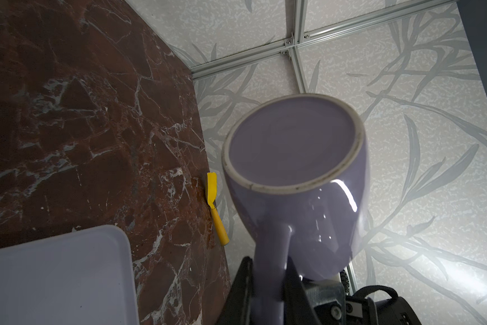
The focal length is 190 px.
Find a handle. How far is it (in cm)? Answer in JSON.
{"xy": [219, 227], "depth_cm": 53.8}
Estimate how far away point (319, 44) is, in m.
0.69
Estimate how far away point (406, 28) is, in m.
0.66
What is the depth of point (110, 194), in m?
0.26
